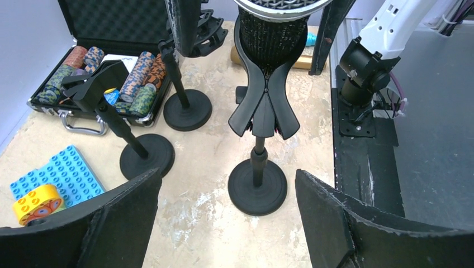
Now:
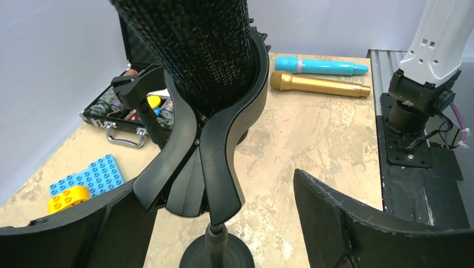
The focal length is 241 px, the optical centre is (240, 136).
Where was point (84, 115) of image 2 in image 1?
[32, 103]
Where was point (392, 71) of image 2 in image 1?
[347, 40]
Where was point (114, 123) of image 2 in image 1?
[69, 111]
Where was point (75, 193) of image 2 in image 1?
[42, 193]
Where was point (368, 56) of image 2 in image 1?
hidden
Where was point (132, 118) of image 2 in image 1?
hidden
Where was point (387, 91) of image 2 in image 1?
[339, 62]
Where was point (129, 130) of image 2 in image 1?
[88, 117]
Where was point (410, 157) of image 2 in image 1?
[358, 128]
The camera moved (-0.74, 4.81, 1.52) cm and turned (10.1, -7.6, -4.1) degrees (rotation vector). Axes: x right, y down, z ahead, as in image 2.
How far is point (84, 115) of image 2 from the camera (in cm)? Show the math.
Match in image 1: (32, 103)
Lens distortion: small
Without the rotation = (32, 103) rotated by (-10.1, 7.6, 4.1) degrees = (85, 135)
Shift in y = 135 - 115 = 20 px
Pixels from centre = 135 - 136 = -1 px
Depth = (focal length · move down - pixels from centre · move ahead) / shift = (241 · 4.81 - (-1) · 1.52) / 20 = (1159.21 - (-1.52)) / 20 = 1160.73 / 20 = 58.0 cm
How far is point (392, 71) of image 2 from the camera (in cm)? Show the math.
Match in image 1: (347, 40)
Lens distortion: small
Without the rotation = (347, 40) rotated by (-10.1, 7.6, 4.1) degrees = (386, 91)
Shift in y = 91 - 71 = 20 px
Pixels from centre = 91 - 136 = -45 px
Depth = (focal length · move down - pixels from centre · move ahead) / shift = (241 · 4.81 - (-45) · 1.52) / 20 = (1159.21 - (-68.4)) / 20 = 1227.61 / 20 = 61.4 cm
